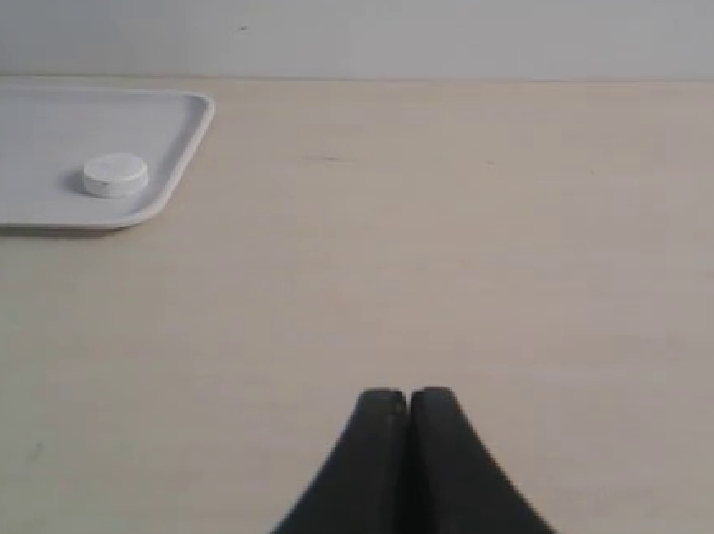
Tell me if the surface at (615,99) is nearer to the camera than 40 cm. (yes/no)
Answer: no
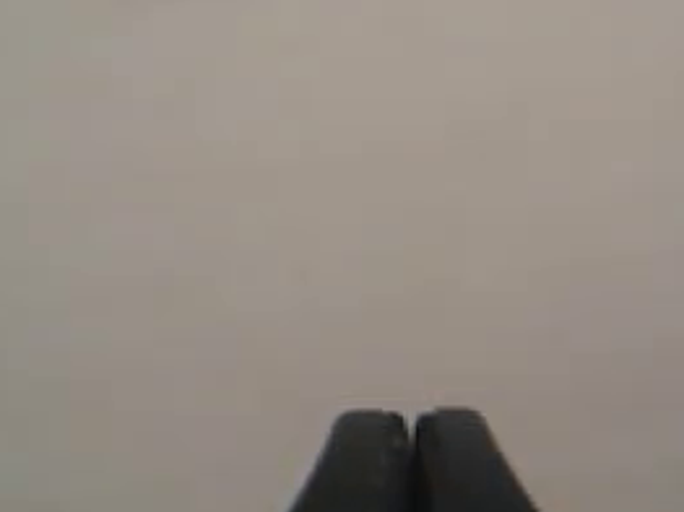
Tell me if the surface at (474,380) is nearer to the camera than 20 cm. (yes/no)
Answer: no
